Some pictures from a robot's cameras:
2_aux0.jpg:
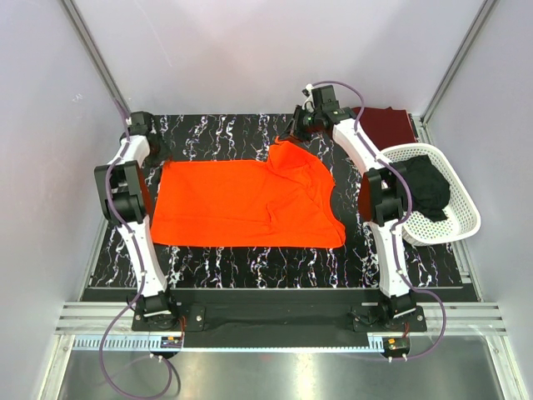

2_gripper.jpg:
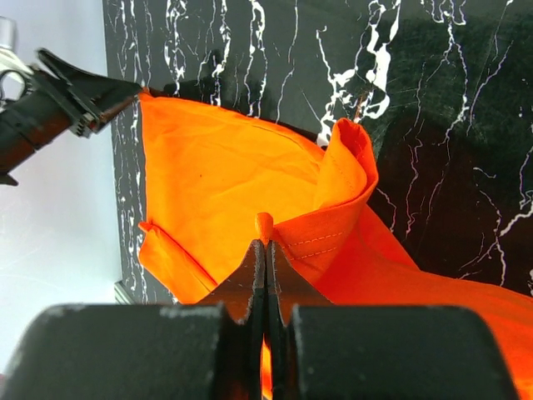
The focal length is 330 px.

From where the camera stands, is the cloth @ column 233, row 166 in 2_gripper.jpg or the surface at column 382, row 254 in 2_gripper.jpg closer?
The surface at column 382, row 254 in 2_gripper.jpg is the nearer one.
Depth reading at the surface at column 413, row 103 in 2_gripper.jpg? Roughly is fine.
The surface at column 413, row 103 in 2_gripper.jpg sits about 9 inches away.
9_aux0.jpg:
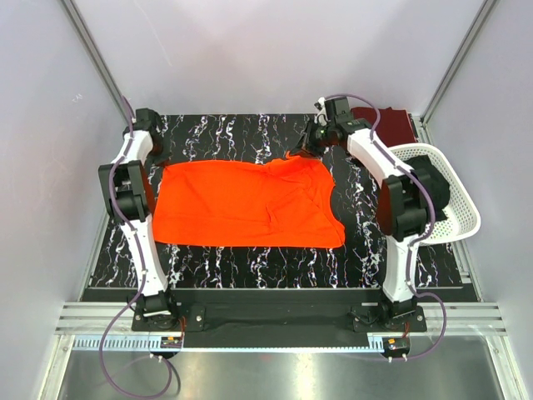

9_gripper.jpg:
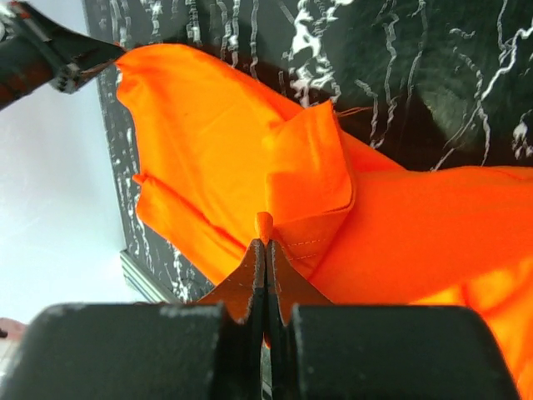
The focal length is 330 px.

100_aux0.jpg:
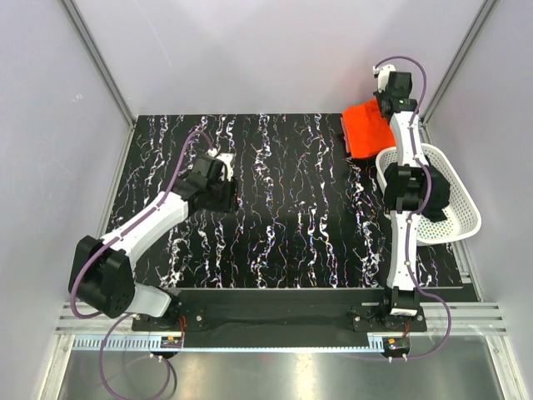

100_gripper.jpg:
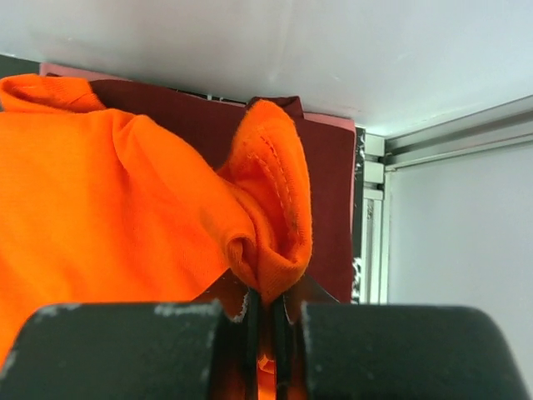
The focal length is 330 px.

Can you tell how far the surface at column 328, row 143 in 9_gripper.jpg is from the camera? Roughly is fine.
Depth: 8 inches.
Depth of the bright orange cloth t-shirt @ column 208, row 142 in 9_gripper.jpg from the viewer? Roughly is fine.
16 inches.
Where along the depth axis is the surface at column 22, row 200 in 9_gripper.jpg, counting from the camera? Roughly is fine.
Around 25 inches.
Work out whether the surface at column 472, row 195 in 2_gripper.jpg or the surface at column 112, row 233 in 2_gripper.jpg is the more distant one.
That's the surface at column 112, row 233 in 2_gripper.jpg.
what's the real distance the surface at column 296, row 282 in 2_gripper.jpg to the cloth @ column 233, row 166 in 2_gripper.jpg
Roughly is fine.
Roughly 12 inches in a straight line.
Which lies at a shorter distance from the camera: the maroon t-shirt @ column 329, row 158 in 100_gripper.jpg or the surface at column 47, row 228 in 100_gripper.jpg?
the surface at column 47, row 228 in 100_gripper.jpg
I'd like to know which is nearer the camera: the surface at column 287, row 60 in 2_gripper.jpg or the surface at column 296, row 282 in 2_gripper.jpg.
The surface at column 296, row 282 in 2_gripper.jpg is nearer the lens.
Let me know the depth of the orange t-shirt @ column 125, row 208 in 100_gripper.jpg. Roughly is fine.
It's 6 inches away.
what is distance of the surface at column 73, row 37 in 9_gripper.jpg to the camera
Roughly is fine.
Its depth is about 16 inches.
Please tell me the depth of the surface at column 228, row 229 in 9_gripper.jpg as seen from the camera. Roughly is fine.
17 inches or so.
